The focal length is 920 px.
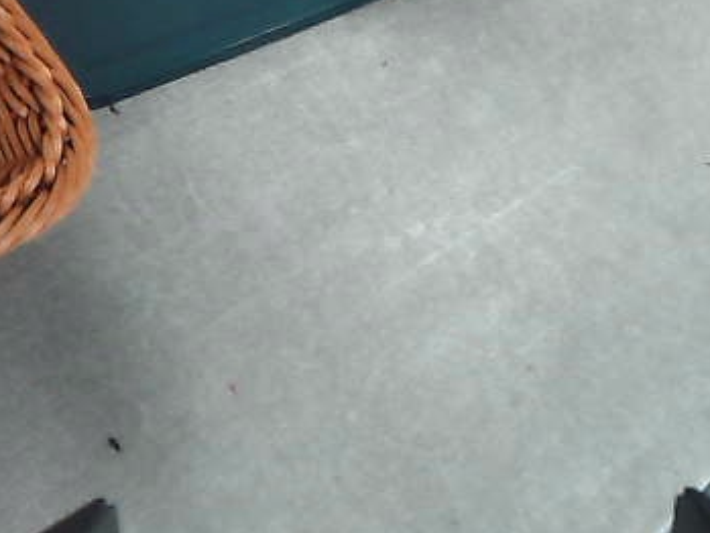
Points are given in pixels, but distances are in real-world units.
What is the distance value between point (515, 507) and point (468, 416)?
0.127ft

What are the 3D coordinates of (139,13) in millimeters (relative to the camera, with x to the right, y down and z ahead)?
(-81, -95, 358)

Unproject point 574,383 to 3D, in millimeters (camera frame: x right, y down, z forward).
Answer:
(91, 49, 377)

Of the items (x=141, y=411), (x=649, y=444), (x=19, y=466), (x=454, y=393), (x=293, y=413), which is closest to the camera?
(x=19, y=466)

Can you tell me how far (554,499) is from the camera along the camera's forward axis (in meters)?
0.354

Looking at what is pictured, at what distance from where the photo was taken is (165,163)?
13.47 inches

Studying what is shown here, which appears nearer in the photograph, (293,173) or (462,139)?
(293,173)

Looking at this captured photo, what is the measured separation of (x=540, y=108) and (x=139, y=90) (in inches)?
7.23

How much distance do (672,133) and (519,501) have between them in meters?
0.214

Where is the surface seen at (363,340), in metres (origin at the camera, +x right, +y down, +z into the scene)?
(0.003, 0.028, 0.347)

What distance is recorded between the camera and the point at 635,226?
1.391 ft

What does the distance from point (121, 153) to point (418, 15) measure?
0.156 metres

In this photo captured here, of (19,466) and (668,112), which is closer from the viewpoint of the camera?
(19,466)

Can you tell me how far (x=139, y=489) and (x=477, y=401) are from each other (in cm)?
13.2

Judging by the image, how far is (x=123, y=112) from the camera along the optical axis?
0.343 m

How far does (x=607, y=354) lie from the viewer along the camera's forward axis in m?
0.390

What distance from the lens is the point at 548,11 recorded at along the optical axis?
0.454 metres

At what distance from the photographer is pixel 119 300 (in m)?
0.316

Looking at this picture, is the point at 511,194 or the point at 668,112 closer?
the point at 511,194

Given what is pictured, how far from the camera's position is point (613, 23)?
18.50 inches

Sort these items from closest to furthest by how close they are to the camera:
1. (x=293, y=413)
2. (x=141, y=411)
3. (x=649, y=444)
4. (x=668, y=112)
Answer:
(x=141, y=411)
(x=293, y=413)
(x=649, y=444)
(x=668, y=112)

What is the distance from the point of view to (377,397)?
34.0cm

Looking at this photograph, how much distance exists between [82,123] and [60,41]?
0.285ft
